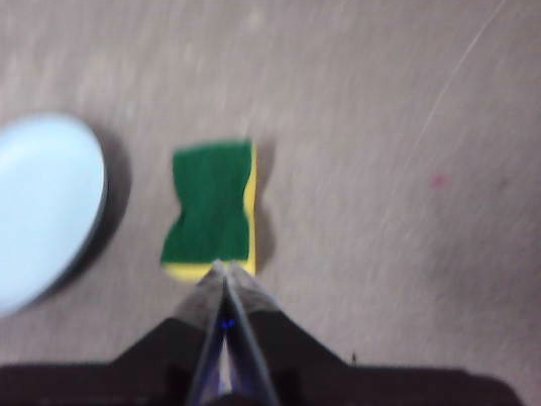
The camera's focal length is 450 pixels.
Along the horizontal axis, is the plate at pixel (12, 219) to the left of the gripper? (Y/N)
Y.
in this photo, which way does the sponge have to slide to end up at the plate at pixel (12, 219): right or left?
Left.
